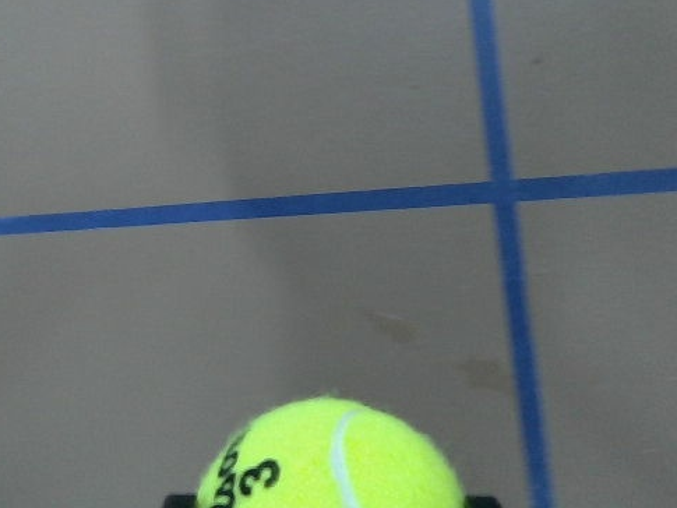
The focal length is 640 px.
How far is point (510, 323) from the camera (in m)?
0.323
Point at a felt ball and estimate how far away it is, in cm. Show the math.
Location: (317, 452)
Opposite edges: (221, 452), (440, 452)
Apparent span = 440 - 221 = 219 px
Real span ≈ 5.2 cm
Distance from the camera = focal length × real span / apparent span = 640 × 5.2 / 219 = 15.2 cm
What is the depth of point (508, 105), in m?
0.320
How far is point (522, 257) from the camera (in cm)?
32.0
